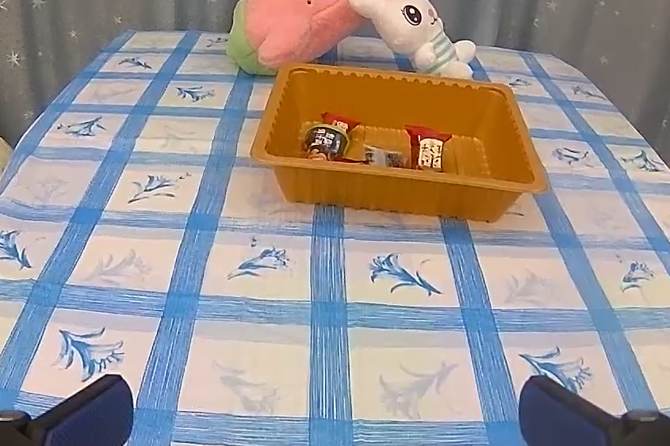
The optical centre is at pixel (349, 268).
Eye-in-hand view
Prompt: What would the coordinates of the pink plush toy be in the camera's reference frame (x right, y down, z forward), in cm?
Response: (-5.3, -28.9, 75.1)

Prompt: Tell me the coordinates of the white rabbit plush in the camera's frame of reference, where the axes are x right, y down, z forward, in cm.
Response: (11.1, -27.7, 74.2)

